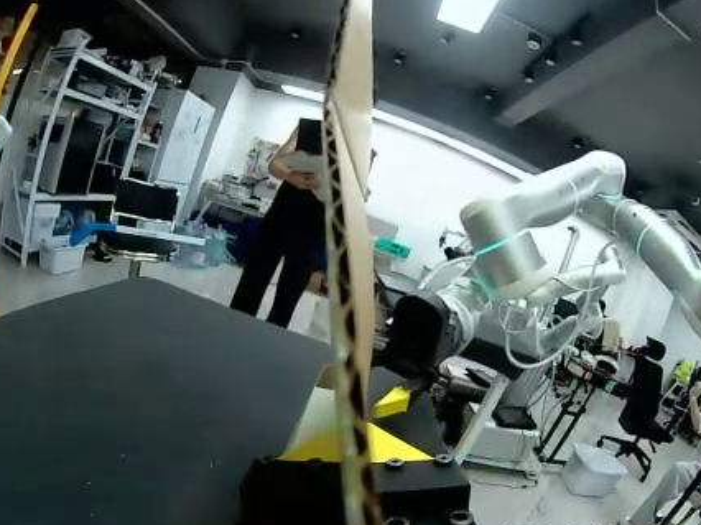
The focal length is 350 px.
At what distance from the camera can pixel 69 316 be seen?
40.7cm

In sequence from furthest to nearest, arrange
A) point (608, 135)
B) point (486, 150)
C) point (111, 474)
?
point (486, 150), point (608, 135), point (111, 474)

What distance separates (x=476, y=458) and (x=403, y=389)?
156.0cm

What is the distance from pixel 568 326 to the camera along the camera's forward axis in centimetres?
155.4

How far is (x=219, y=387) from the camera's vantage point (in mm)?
412

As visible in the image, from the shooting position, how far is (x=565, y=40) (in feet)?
7.185

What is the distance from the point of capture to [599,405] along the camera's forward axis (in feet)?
11.541

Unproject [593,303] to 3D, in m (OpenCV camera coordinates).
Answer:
(1.199, 0.171, 1.409)

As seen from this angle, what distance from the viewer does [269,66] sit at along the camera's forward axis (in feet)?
13.989

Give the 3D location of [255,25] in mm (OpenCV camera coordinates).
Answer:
(-1298, -3325, 3881)

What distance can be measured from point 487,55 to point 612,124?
5.658ft

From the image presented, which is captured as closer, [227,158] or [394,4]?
[394,4]

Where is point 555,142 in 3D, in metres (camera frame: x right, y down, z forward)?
(2.930, -1.828, 4.213)

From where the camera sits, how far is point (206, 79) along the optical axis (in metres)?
4.166

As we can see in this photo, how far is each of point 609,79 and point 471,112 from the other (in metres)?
2.087

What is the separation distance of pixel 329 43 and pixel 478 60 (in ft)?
6.488

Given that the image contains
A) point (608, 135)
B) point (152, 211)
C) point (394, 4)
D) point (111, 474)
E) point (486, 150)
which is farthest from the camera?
point (486, 150)

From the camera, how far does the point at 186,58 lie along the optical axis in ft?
13.277

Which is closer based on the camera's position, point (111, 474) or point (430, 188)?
point (111, 474)

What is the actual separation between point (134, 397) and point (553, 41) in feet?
12.216

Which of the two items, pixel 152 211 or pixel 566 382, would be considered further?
pixel 566 382

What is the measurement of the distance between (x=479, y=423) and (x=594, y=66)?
9.242 feet

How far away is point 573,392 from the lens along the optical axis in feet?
5.524
